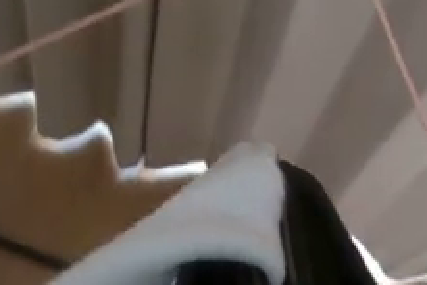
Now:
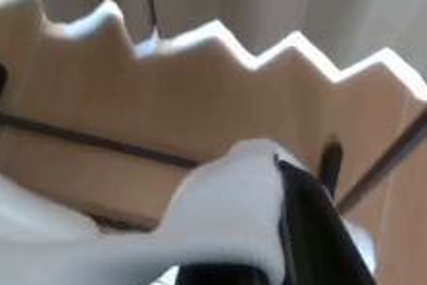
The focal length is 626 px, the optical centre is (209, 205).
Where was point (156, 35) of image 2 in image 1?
[142, 162]
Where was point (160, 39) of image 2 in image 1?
[145, 167]
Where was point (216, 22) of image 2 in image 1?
[202, 162]
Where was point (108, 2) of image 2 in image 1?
[101, 124]
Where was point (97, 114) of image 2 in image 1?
[68, 236]
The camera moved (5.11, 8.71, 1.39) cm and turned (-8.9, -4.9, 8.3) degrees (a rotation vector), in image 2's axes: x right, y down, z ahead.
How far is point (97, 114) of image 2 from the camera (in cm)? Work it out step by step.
In image 1: (68, 236)
Lens distortion: small
With the camera's turn undone = (68, 236) rotated by (8.9, 4.9, -8.3) degrees = (122, 155)
Parallax in y = 155 - 114 = 41 px
Pixels from centre = 155 - 205 = -50 px
Depth = (focal length * move down - pixels from centre * move ahead) / parallax = (626 * 8.71 - (-50) * 1.39) / 41 = (5452.46 - (-69.5)) / 41 = 5521.96 / 41 = 134.7 cm
